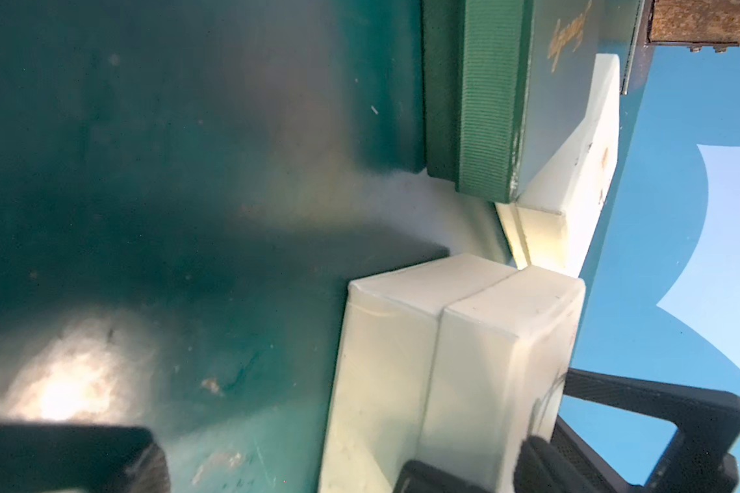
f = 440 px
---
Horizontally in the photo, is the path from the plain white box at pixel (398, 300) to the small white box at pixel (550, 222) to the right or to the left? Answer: right
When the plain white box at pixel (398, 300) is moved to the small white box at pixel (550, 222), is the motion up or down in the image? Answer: up
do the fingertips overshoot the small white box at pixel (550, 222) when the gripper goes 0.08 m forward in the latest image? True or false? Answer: false
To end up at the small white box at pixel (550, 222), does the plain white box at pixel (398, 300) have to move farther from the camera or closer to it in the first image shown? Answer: farther
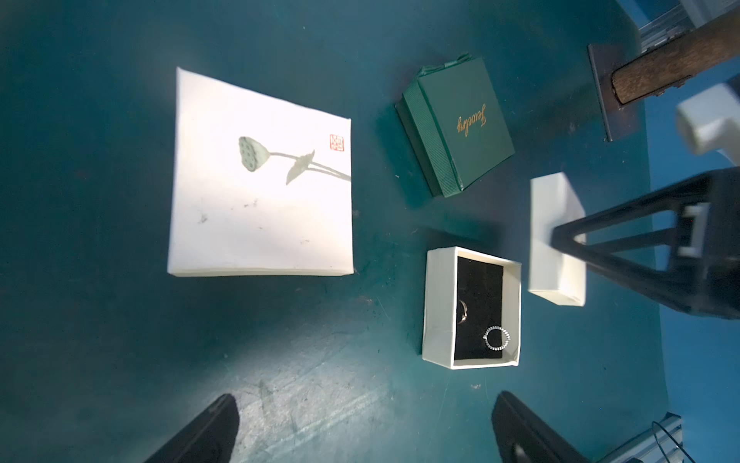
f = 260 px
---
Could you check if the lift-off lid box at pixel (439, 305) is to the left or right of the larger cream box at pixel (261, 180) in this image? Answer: right
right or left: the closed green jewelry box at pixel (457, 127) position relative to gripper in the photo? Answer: right
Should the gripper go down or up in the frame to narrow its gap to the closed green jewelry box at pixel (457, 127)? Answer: up
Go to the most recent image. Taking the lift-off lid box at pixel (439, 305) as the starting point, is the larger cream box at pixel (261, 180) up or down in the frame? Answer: up
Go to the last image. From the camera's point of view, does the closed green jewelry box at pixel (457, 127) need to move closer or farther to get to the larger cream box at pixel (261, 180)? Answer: closer
